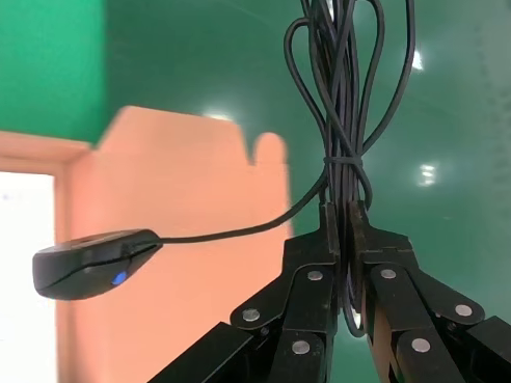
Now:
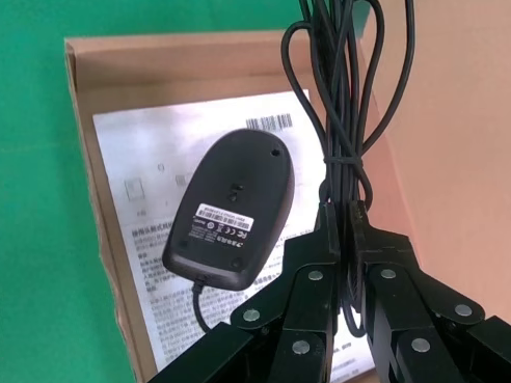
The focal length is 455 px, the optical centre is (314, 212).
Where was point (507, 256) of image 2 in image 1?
[178, 318]
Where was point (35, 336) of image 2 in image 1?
out of view
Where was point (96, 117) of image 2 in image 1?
out of view
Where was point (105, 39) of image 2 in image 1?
out of view
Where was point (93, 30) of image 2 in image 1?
out of view
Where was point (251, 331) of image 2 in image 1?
on the gripper
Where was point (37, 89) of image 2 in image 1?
out of view
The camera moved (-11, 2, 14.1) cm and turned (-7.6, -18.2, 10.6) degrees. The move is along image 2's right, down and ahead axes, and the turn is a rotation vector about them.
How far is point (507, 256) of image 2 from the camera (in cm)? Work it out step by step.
Match in image 1: (178, 318)
Lens distortion: small
Corrected for the turn = (178, 318) rotated by (7.6, 18.2, -10.6) degrees = (342, 262)
Shift in x = 342 - 507 = -165 px
Pixels from centre = 342 - 314 = 28 px
Depth = (focal length × move right - pixels from centre × move ahead) / shift = (455 × (-11) - 28 × 14.1) / (-165) = (-5005 - 394.8) / (-165) = -5399.8 / (-165) = 32.7 cm
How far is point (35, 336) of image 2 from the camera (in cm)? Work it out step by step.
Match in image 1: out of view, so can't triangulate
Estimated depth ≈ 24.0 cm
